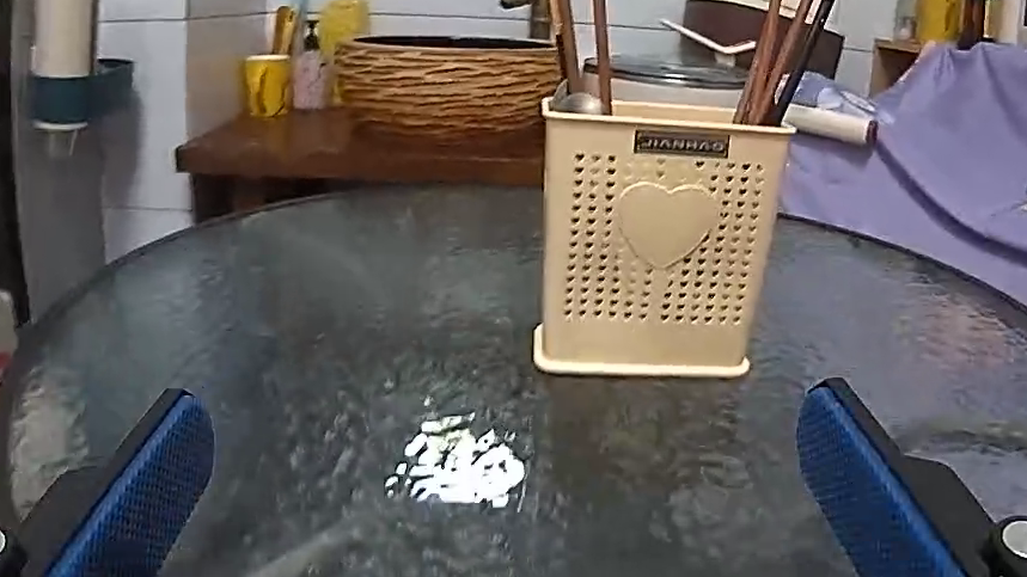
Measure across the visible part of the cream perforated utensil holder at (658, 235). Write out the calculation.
Real size ≈ 13.0 cm
Edge pixels: (544, 236), (769, 244)
Size in pixels = √((769 - 544)² + (244 - 236)²) = 225 px
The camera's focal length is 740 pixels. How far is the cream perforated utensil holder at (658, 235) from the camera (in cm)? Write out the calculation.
Depth = focal length × real size / size in pixels = 740 × 13.0 / 225 = 42.8 cm
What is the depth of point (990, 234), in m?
0.80
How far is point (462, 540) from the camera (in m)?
0.28
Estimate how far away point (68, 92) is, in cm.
81.6
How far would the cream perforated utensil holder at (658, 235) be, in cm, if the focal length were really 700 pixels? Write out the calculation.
Depth = focal length × real size / size in pixels = 700 × 13.0 / 225 = 40.4 cm
